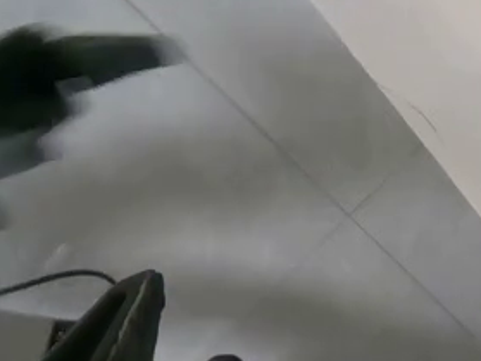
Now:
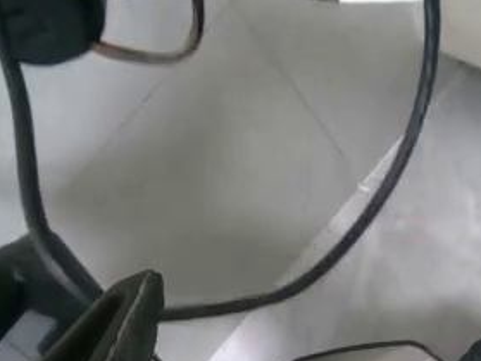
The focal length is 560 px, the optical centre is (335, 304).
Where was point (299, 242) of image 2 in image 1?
[478, 356]
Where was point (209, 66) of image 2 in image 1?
[408, 196]
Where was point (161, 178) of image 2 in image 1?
[350, 291]
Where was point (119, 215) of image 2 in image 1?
[308, 319]
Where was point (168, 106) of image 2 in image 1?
[365, 230]
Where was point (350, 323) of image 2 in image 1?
out of view
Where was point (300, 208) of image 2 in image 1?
out of view
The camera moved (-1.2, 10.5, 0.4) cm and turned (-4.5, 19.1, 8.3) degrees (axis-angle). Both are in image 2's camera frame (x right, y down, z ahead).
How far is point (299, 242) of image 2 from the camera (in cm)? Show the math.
Match in image 1: (478, 356)
Lens distortion: small
Without the rotation = (478, 356) rotated by (4.5, -19.1, -8.3) degrees = (291, 304)
Shift in y = 304 - 242 = 62 px
Pixels from centre = 304 - 304 = 0 px
Depth = (focal length * move down - pixels from centre * move ahead) / shift = (560 * 10.5 - 0 * 0.4) / 62 = (5880 - 0) / 62 = 5880 / 62 = 94.8 cm
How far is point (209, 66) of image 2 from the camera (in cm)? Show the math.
Match in image 1: (408, 196)
Lens distortion: small
Without the rotation = (408, 196) rotated by (4.5, -19.1, -8.3) degrees = (199, 151)
Shift in y = 151 - 66 = 85 px
Pixels from centre = 151 - 304 = -153 px
Depth = (focal length * move down - pixels from centre * move ahead) / shift = (560 * 10.5 - (-153) * 0.4) / 85 = (5880 - (-61.2)) / 85 = 5941.2 / 85 = 69.9 cm
